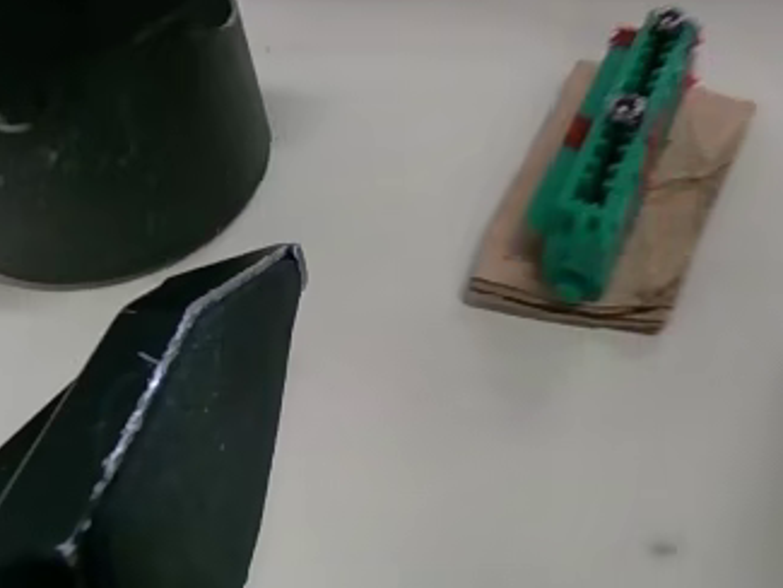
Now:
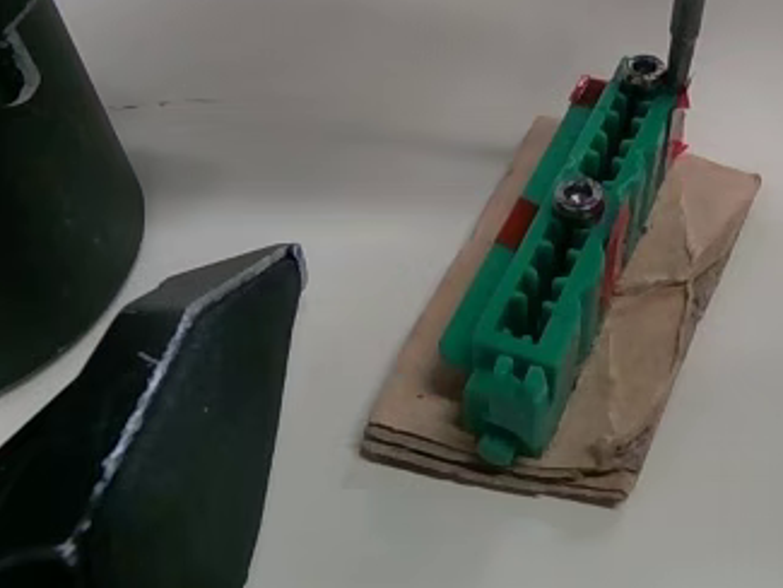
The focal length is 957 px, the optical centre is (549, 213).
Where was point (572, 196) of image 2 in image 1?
[620, 107]
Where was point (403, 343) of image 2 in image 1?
[489, 222]
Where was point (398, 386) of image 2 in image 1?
[489, 252]
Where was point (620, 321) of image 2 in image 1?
[653, 206]
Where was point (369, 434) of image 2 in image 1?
[471, 286]
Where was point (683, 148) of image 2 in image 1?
[694, 81]
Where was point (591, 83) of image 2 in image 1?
[624, 31]
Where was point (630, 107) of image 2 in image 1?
[658, 46]
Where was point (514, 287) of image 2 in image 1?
[581, 171]
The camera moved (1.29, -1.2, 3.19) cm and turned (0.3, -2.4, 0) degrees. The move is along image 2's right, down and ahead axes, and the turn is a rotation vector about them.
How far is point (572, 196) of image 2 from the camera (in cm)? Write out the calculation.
In image 1: (620, 107)
Lens distortion: small
Corrected for the turn = (620, 107) rotated by (-0.3, 2.4, 0) degrees = (660, 112)
Disparity in x = 660 − 572 = 88 px
Pixels from centre = 660 − 549 = 111 px
Depth = (focal length × move right − pixels from centre × move ahead) / disparity = (957 × 1.29 − 111 × 3.19) / 88 = (1234.53 − 354.09) / 88 = 880.44 / 88 = 10.0 cm
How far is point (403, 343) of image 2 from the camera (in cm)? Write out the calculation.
In image 1: (489, 222)
Lens distortion: small
Corrected for the turn = (489, 222) rotated by (-0.3, 2.4, 0) degrees = (529, 227)
Disparity in x = 529 − 403 = 126 px
Pixels from centre = 529 − 549 = -20 px
Depth = (focal length × move right − pixels from centre × move ahead) / disparity = (957 × 1.29 − (-20) × 3.19) / 126 = (1234.53 − (-63.8)) / 126 = 1298.33 / 126 = 10.3 cm
